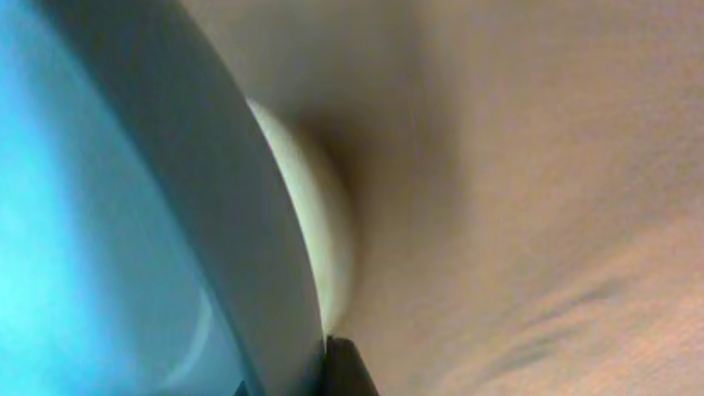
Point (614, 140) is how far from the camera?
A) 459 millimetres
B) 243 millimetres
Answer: B) 243 millimetres
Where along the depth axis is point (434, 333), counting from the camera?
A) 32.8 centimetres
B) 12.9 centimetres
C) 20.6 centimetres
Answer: A) 32.8 centimetres
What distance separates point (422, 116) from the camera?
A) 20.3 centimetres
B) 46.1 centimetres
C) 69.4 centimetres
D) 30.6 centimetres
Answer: D) 30.6 centimetres
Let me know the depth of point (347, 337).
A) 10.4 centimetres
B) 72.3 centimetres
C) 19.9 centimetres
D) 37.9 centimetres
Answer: D) 37.9 centimetres
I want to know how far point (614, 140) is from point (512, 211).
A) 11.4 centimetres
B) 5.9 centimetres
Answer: B) 5.9 centimetres
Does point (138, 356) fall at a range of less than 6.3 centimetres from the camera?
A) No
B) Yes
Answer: A) No
